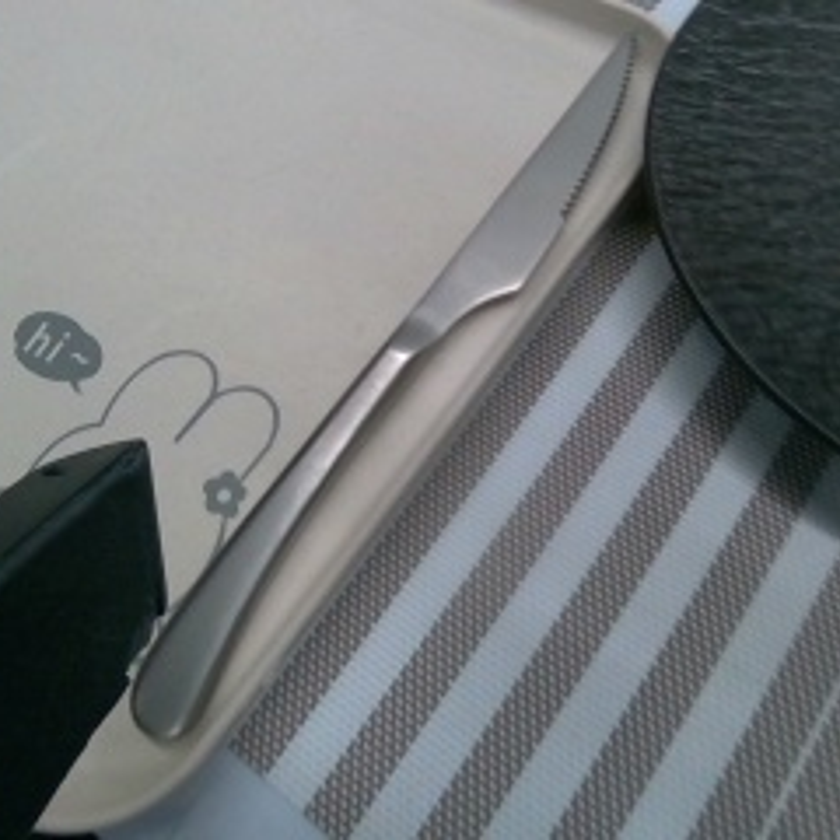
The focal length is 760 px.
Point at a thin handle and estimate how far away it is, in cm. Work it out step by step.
Location: (183, 659)
Opposite edges: (147, 729), (357, 378)
Size in the image = √((357 - 147)² + (729 - 378)²) = 409 px
Physical size ≈ 9.8 cm
Distance = focal length · physical size / size in the image = 760 · 9.8 / 409 = 18.2 cm
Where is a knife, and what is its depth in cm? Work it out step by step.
Location: (495, 264)
Opposite edges: (141, 724), (633, 69)
Size in the image = √((633 - 141)² + (724 - 69)²) = 819 px
Physical size ≈ 22.7 cm
Distance = focal length · physical size / size in the image = 760 · 22.7 / 819 = 21.1 cm
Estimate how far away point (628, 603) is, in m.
0.18
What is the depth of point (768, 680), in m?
0.17
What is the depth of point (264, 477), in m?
0.20
